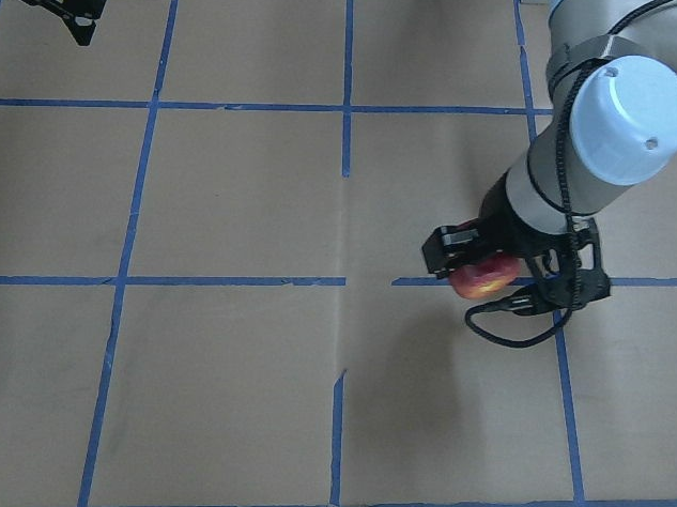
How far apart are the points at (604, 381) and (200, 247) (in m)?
0.479
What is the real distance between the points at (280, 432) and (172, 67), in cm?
49.9
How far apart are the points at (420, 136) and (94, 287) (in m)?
0.424
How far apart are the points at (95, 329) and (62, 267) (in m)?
0.088
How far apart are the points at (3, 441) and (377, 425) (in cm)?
37.6
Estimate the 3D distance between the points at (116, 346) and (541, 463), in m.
0.468
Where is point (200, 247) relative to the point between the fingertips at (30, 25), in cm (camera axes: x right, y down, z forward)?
5.3, 20.3, 28.9
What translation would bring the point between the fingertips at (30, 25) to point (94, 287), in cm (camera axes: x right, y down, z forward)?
-5.7, 24.4, 25.8
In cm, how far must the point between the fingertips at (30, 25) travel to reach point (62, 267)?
36.0
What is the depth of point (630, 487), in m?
0.759
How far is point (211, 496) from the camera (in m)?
0.738
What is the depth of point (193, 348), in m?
0.805
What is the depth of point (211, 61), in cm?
100.1
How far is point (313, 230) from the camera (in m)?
0.886
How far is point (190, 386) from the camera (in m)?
0.790
